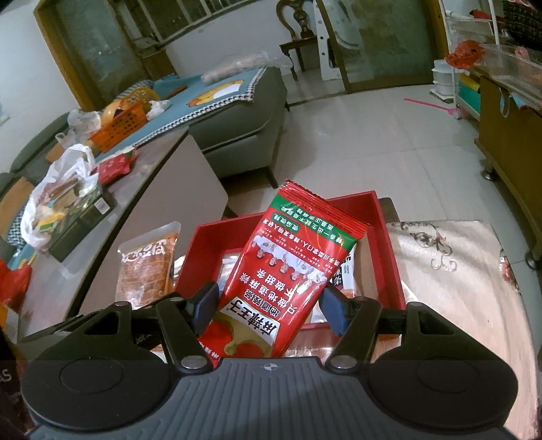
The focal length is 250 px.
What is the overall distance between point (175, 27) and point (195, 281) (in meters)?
3.373

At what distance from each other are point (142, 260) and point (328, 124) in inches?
49.68

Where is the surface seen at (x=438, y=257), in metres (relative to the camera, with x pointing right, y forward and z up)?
(0.229, 0.289, -0.038)

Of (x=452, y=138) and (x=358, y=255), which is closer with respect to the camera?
(x=358, y=255)

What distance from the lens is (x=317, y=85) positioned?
71.72 inches

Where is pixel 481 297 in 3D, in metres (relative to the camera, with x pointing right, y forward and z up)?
(0.262, 0.225, -0.084)

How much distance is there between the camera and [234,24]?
215.5cm

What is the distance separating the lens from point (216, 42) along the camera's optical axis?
2338mm

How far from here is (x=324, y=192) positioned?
890 mm

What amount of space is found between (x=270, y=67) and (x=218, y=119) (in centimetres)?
50.6

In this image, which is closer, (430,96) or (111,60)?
(430,96)

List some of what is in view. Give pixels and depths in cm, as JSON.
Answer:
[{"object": "orange pouch", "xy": [147, 267], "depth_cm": 21.6}, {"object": "red box", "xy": [390, 257], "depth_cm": 25.2}, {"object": "silvery patterned cloth", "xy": [451, 271], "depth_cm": 26.8}]

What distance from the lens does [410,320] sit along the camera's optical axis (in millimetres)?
71

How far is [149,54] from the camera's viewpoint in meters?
2.223

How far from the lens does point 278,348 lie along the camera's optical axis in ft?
0.418

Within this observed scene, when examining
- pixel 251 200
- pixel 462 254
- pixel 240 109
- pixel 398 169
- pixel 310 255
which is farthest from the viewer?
pixel 251 200

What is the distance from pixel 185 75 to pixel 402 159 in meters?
2.971

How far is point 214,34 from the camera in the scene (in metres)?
2.267
